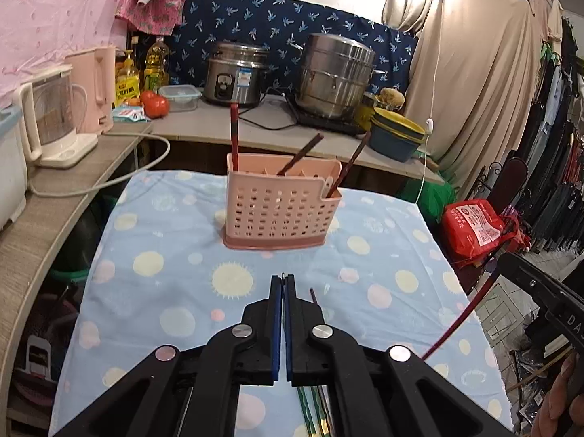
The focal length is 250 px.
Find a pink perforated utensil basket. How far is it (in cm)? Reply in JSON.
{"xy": [272, 213], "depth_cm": 38.0}
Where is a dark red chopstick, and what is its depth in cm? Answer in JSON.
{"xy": [308, 147], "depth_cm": 29.8}
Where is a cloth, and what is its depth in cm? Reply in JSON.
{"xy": [469, 63], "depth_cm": 81.1}
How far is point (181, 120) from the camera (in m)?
0.72
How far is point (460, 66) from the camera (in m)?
0.84
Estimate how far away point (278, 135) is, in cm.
76.4
